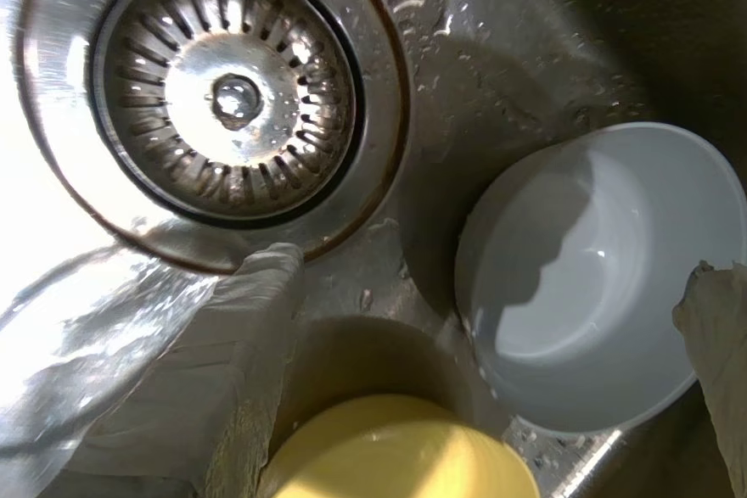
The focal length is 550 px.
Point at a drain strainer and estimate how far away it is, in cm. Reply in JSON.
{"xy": [225, 105], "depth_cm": 18.7}
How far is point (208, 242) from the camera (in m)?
0.195
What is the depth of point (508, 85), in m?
0.216
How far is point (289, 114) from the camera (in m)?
0.195
